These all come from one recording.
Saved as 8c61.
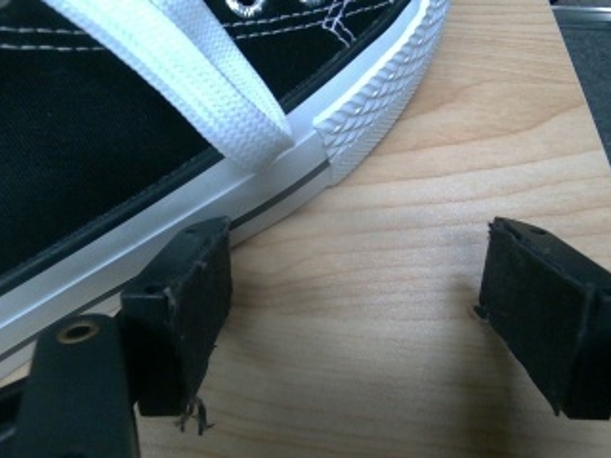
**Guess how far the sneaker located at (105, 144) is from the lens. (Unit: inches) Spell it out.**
Three inches.

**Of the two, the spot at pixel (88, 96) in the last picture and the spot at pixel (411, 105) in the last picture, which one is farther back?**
The spot at pixel (411, 105) in the last picture.

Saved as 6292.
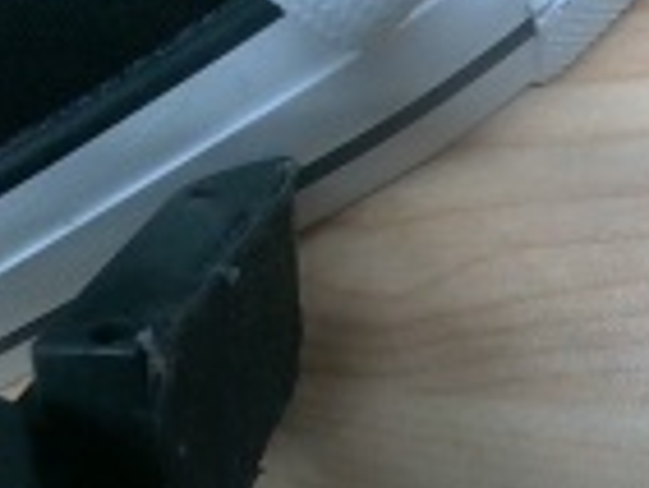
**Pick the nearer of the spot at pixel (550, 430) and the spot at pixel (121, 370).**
The spot at pixel (121, 370).

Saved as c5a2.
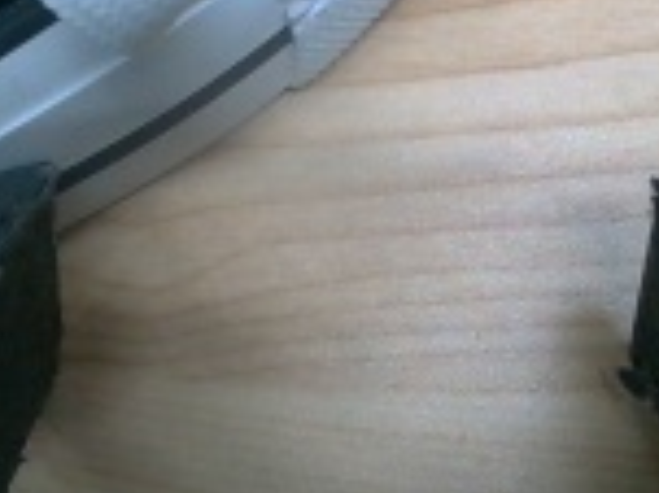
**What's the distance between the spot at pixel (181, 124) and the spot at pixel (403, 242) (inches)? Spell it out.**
One inch.

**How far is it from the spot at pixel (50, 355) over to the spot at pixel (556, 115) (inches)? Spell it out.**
Three inches.

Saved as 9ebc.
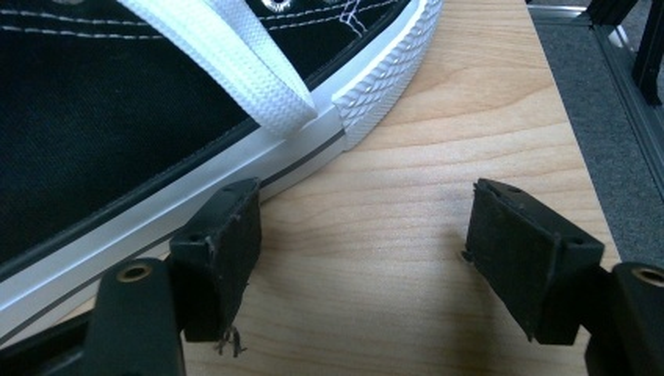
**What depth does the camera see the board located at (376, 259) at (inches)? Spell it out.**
Four inches.

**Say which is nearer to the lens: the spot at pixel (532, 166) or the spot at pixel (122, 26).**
The spot at pixel (122, 26).

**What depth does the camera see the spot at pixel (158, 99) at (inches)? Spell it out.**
Three inches.

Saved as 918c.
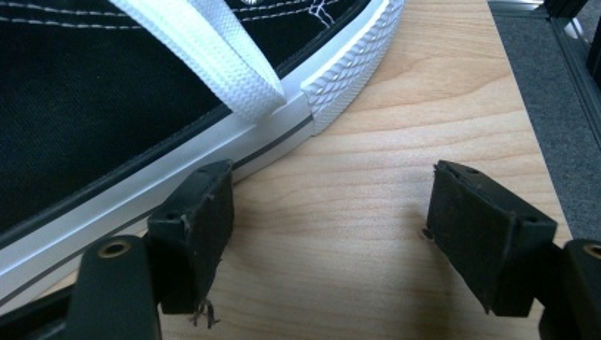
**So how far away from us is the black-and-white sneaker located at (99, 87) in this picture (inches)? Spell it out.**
Three inches.

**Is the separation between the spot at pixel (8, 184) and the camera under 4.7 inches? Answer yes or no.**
Yes.

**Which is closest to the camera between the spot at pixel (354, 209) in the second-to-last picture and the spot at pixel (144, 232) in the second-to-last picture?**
The spot at pixel (144, 232) in the second-to-last picture.

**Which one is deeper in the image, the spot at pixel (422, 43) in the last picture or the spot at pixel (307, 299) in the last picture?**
The spot at pixel (422, 43) in the last picture.

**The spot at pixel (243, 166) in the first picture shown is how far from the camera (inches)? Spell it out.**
Three inches.

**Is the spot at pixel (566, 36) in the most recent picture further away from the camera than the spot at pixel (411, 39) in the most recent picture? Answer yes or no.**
Yes.

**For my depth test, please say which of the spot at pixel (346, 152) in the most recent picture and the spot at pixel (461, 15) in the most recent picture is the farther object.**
The spot at pixel (461, 15) in the most recent picture.

